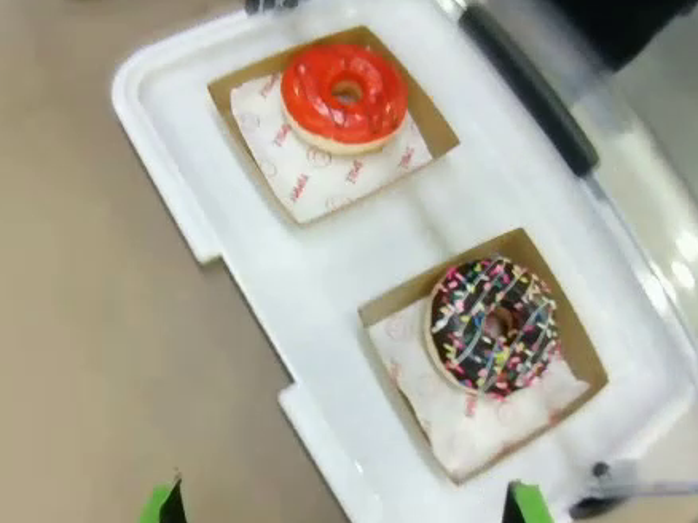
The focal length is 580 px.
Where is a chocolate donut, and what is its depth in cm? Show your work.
Position in the image: (493, 332)
Endpoints: (486, 259), (498, 397)
Size in the image = sqrt((498 - 486)^2 + (397 - 259)^2) = 139 px
True size: about 9.2 cm
Depth = focal length * true size / size in the image = 580 * 9.2 / 139 = 38.4 cm
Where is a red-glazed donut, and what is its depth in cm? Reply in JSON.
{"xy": [343, 93], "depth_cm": 40.7}
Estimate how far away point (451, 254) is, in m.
0.409
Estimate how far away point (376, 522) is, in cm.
34.7
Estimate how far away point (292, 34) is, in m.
0.417
